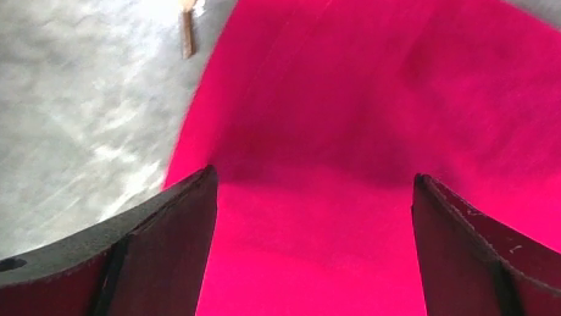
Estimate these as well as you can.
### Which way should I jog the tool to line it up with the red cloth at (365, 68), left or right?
The answer is right.

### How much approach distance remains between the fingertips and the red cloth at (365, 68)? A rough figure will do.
About 0.02 m, forward only.

